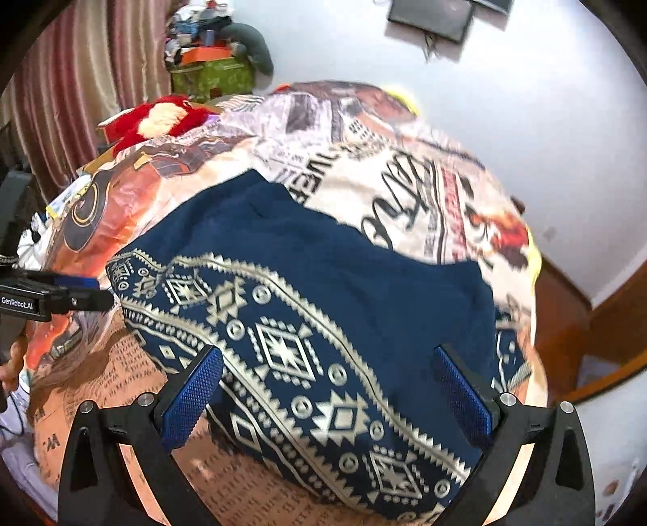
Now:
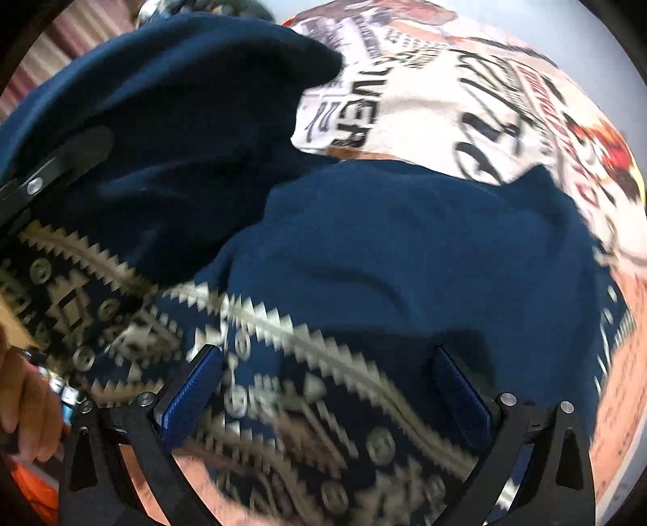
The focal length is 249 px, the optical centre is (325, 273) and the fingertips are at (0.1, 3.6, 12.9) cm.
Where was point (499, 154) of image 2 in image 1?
[393, 227]
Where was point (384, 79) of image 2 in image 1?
[331, 164]
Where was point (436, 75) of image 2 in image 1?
[369, 167]
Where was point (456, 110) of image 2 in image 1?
[372, 194]
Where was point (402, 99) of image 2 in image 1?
[338, 180]
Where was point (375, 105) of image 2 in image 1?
[318, 181]
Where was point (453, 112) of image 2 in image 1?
[369, 195]
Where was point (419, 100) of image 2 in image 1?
[350, 183]
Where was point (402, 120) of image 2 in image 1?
[332, 194]
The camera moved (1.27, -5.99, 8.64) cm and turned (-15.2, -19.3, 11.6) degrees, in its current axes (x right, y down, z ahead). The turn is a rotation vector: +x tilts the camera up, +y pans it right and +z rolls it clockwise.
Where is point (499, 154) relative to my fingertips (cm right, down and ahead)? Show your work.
Match in image 1: (393, 227)
Lens distortion: too large to triangulate
Estimated depth ≈ 16.4 cm
Right of the camera ≈ 15.6 cm
Down from the camera ≈ -10.7 cm
Offset = (right, down, depth) - fingertips = (15.6, -10.7, 16.4) - (0.1, 3.6, 12.9) = (15.5, -14.3, 3.5) cm
Between the fingers? no
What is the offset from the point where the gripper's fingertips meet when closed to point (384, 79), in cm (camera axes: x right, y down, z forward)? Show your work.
Match in image 1: (331, 164)
Lens distortion: too large to triangulate
Estimated depth ≈ 19.4 cm
Right of the camera ≈ 6.1 cm
Down from the camera ≈ -20.0 cm
Offset = (right, down, depth) - fingertips = (6.1, -20.0, 19.4) - (0.1, 3.6, 12.9) = (6.0, -23.6, 6.5) cm
Between the fingers? no
